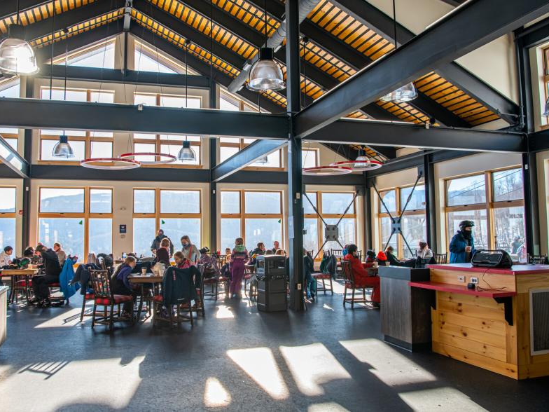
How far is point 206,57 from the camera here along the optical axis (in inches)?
557

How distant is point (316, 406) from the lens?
3.39 m

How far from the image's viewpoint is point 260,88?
5.81 meters

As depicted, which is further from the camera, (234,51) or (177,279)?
(234,51)

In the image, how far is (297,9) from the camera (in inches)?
314

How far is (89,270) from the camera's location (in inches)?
255

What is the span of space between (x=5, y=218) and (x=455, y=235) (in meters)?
12.4

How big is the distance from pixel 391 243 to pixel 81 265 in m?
10.7

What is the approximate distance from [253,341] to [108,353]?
1752 mm

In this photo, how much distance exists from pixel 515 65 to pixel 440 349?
791cm

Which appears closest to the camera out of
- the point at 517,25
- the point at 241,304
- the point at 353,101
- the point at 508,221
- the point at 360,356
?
the point at 517,25

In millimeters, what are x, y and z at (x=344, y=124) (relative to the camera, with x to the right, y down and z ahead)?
(1310, -1532, 8154)

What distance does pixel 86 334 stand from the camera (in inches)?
227

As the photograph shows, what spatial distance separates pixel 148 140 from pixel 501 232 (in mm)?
10604

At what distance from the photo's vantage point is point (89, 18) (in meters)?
11.8

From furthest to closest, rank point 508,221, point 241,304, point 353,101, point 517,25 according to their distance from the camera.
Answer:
point 508,221
point 241,304
point 353,101
point 517,25

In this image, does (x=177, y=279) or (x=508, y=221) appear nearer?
(x=177, y=279)

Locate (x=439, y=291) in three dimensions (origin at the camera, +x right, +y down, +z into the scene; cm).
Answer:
(184, 96, 495)

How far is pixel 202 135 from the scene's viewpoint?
762 centimetres

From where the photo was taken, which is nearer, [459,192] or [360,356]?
[360,356]

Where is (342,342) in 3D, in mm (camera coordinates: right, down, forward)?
(841, 1708, 5451)

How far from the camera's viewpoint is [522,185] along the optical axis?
995 centimetres

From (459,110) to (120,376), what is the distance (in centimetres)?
1057
